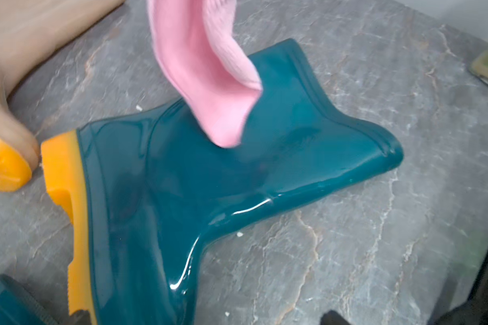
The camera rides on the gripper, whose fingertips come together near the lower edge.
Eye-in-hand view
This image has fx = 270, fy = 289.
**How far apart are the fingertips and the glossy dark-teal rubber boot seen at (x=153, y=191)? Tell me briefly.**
Something like 115 millimetres.

